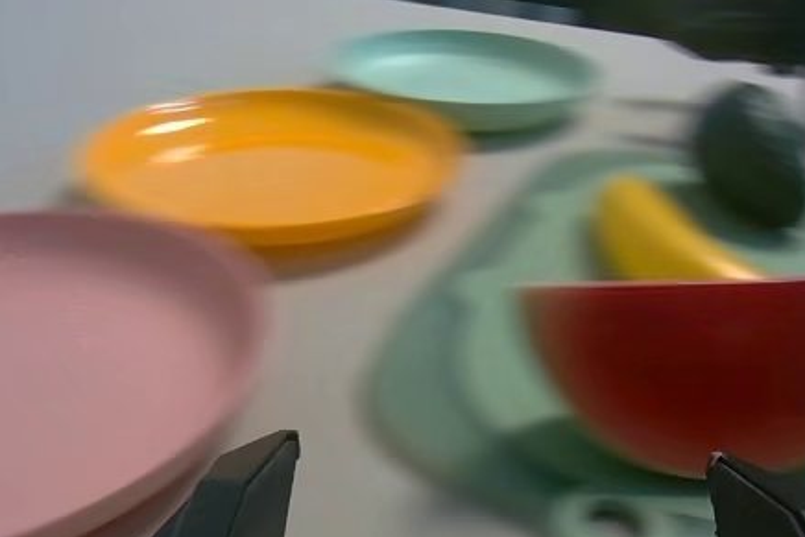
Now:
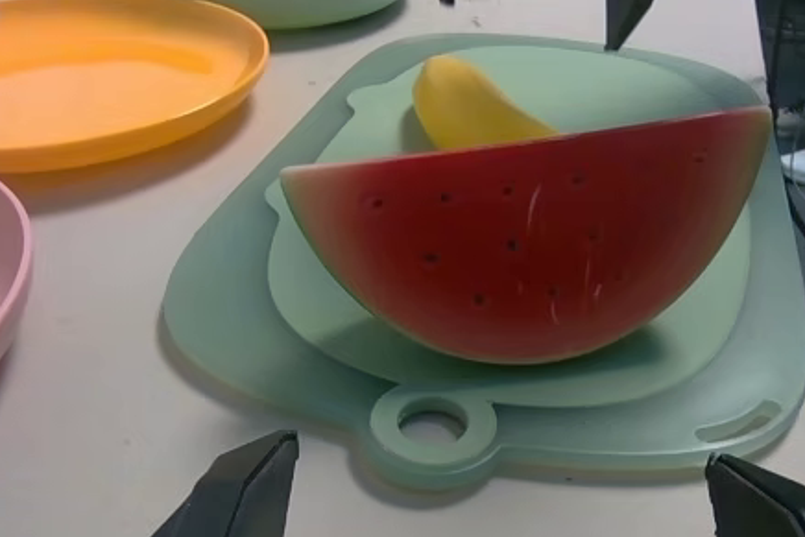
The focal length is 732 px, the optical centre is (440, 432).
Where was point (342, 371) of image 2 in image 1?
[527, 464]
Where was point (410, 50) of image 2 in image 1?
[583, 164]
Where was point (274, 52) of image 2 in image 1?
[455, 153]
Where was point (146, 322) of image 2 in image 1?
[346, 394]
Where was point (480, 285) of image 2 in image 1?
[677, 403]
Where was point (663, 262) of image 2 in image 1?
out of view
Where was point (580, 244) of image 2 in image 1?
[777, 376]
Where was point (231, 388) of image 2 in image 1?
[424, 466]
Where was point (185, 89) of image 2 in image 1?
[379, 182]
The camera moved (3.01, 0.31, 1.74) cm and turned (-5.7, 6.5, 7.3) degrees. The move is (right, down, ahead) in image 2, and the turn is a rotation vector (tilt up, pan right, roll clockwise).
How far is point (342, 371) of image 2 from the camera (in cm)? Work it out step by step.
In image 1: (527, 464)
Lens distortion: small
Corrected for the turn = (527, 464) rotated by (5.7, -6.5, -7.3) degrees = (442, 385)
Parallax in x = 442 − 342 = 100 px
Pixels from centre = 442 − 440 = 2 px
Depth = (focal length × move right − pixels from centre × move ahead) / parallax = (732 × 3.01 − 2 × 1.74) / 100 = (2203.32 − 3.48) / 100 = 2199.84 / 100 = 22.0 cm
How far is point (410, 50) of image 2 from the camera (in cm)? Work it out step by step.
In image 1: (583, 164)
Lens distortion: small
Corrected for the turn = (583, 164) rotated by (5.7, -6.5, -7.3) degrees = (462, 71)
Parallax in x = 462 − 410 = 52 px
Pixels from centre = 462 − 440 = 22 px
Depth = (focal length × move right − pixels from centre × move ahead) / parallax = (732 × 3.01 − 22 × 1.74) / 52 = (2203.32 − 38.28) / 52 = 2165.04 / 52 = 41.6 cm
